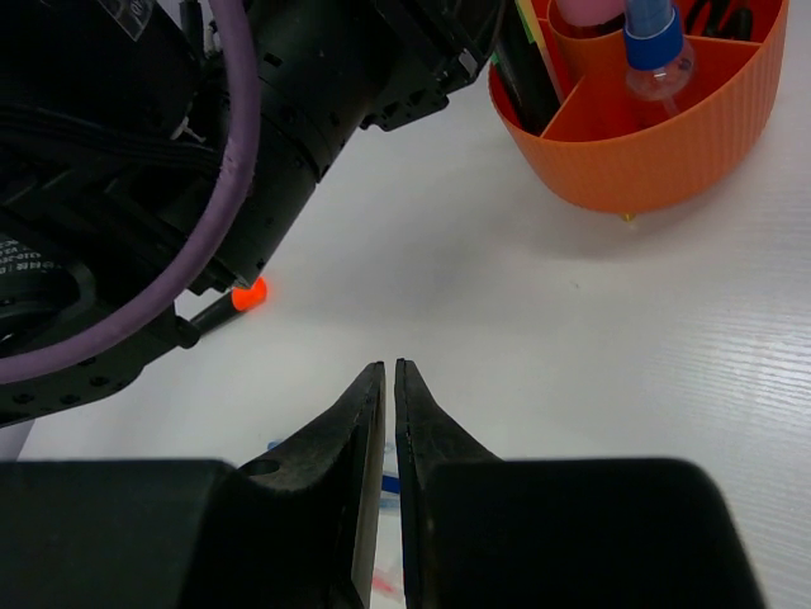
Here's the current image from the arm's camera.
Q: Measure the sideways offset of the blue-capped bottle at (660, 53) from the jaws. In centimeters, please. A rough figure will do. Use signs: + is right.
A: +12
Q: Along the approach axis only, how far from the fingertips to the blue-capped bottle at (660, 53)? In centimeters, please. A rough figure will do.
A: 15
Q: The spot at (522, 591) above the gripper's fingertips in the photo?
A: no
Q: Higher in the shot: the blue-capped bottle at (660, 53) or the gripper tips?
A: the blue-capped bottle at (660, 53)
